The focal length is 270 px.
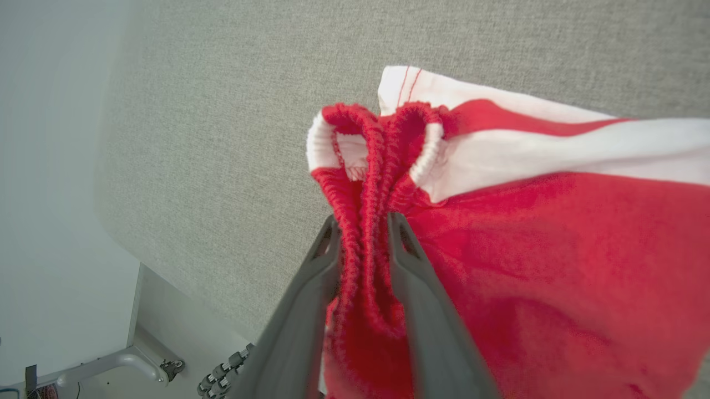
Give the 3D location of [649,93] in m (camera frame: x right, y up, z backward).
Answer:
(0.131, 0.046, -0.113)

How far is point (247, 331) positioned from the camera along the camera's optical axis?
0.779 feet

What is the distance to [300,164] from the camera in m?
0.20

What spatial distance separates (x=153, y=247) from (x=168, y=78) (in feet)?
0.60

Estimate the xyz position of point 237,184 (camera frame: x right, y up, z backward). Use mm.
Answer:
(-96, 11, -227)

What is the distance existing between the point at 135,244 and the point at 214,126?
7.53 inches

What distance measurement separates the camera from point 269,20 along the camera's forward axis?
0.724ft

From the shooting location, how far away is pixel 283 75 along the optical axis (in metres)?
0.21

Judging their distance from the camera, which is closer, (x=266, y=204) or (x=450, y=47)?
(x=450, y=47)

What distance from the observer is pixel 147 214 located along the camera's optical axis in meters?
0.30

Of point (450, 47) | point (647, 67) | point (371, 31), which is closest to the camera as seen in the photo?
point (647, 67)

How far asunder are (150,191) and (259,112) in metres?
0.18

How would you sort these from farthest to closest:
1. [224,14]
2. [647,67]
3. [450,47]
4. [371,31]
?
[224,14]
[371,31]
[450,47]
[647,67]

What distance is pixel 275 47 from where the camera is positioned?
21.4cm

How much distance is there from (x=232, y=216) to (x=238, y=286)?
0.06 meters

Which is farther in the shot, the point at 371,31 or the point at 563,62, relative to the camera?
the point at 371,31

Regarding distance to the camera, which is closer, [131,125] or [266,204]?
[266,204]

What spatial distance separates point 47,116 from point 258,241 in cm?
46.4

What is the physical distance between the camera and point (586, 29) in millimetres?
125

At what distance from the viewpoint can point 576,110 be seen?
0.12 metres

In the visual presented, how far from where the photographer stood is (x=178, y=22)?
0.944ft

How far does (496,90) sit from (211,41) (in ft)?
0.84

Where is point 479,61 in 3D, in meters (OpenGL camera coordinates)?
(0.068, 0.074, -0.146)
